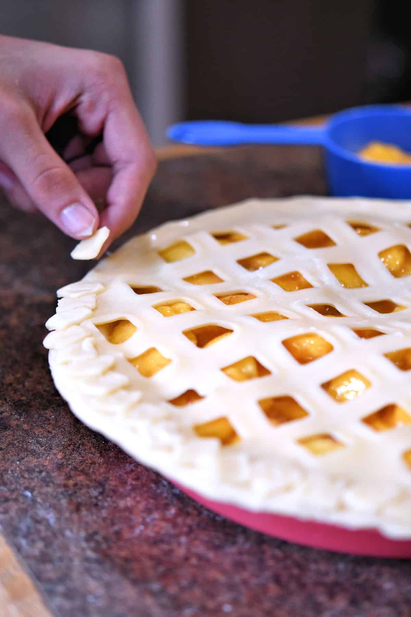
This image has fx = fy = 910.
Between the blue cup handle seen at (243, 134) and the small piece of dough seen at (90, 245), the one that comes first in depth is the small piece of dough.
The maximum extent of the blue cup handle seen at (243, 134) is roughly 3.9 in.
